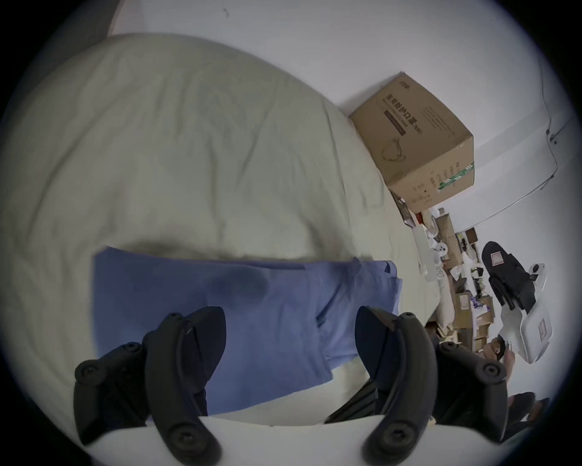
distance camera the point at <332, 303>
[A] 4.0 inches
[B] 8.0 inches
B
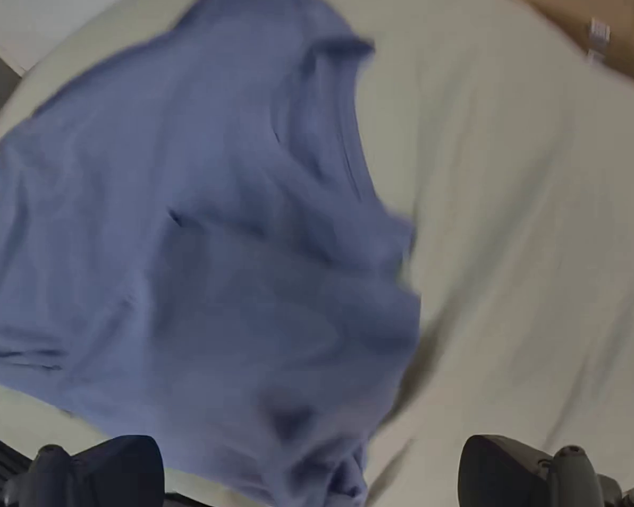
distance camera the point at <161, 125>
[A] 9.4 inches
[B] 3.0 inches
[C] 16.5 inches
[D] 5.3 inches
A
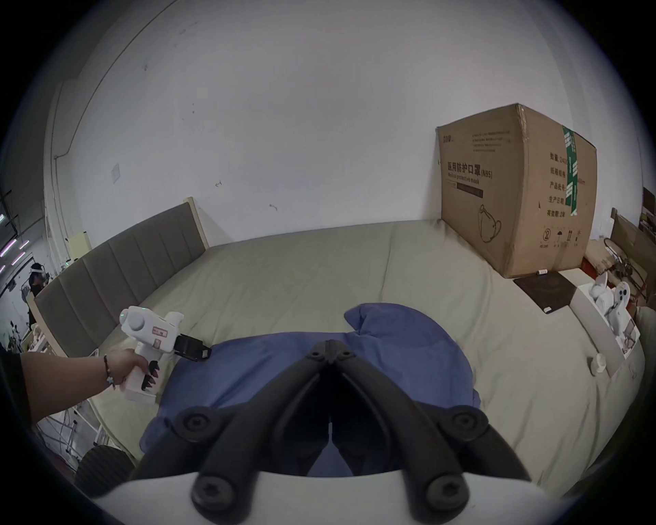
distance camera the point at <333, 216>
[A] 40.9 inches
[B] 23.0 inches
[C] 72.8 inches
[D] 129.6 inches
A
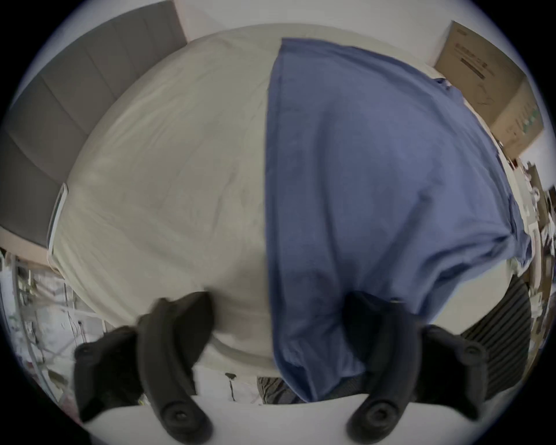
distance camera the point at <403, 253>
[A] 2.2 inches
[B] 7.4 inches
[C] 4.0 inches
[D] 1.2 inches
C
